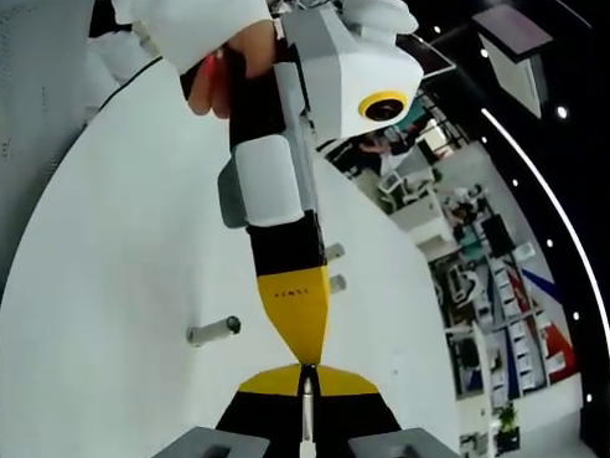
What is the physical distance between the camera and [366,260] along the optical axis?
0.552 meters

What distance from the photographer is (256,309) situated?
10.56 inches

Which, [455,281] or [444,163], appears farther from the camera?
[444,163]

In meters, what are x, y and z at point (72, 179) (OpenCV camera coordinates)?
(-0.203, -0.050, 0.163)

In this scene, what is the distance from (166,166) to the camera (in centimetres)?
25.8

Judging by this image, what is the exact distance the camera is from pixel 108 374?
128 millimetres

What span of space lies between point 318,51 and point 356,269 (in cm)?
43.7

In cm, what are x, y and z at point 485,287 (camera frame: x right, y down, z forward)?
(362.9, 107.4, 430.7)

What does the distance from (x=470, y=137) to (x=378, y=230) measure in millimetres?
5753

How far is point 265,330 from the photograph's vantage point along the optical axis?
26.5cm

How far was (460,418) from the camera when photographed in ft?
5.903

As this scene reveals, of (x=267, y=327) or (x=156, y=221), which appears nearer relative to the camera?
(x=156, y=221)

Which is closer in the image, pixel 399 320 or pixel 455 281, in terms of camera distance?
pixel 399 320

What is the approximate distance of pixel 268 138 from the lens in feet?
0.285

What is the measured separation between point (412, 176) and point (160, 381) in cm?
301.2

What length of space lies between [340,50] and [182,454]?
0.145 metres

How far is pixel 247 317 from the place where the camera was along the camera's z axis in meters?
0.255

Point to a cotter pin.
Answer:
(306, 405)
